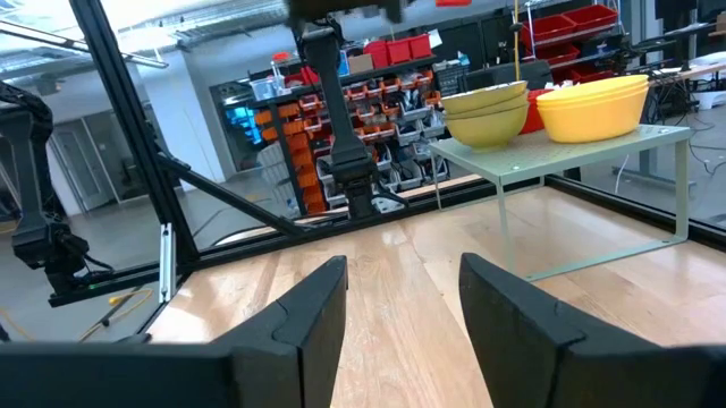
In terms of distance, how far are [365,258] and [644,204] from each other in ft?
1.342

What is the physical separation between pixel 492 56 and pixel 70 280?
4.609 metres

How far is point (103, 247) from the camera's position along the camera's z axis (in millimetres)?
3383

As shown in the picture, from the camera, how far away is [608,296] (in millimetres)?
373

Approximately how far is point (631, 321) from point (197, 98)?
17.477 feet

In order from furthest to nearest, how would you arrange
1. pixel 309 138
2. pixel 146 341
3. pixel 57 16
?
pixel 57 16, pixel 309 138, pixel 146 341

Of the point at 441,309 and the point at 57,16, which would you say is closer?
the point at 441,309

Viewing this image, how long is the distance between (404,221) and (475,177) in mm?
209

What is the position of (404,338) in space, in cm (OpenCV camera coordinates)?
(4.3, 14.1, 39.0)

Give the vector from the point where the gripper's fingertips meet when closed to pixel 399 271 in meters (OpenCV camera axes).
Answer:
(0.041, 0.076, 0.421)

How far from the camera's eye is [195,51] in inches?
185.68

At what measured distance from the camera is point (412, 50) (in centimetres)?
215.4

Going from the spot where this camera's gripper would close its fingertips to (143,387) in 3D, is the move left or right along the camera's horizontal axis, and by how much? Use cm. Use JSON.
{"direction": "left", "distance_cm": 3.2}

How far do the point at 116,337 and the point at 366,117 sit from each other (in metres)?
1.932

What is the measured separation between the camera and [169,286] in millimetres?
641

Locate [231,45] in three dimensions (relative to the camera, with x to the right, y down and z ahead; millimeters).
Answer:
(-1732, -2095, 4771)

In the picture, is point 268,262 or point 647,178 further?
point 647,178

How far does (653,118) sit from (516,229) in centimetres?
269.6

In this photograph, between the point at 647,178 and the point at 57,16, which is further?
the point at 57,16

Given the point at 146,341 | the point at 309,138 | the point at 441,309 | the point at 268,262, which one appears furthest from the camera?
the point at 309,138

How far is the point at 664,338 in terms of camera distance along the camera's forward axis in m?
0.308

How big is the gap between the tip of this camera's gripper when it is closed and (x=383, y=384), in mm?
268

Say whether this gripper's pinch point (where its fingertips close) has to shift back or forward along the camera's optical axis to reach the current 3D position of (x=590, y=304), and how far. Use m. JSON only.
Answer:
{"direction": "forward", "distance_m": 0.259}

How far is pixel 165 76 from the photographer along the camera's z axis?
15.409 feet

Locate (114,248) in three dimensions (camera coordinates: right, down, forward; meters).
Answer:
(-2.253, 0.386, 3.271)

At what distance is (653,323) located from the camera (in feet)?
1.067

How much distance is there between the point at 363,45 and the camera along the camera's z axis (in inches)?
86.36
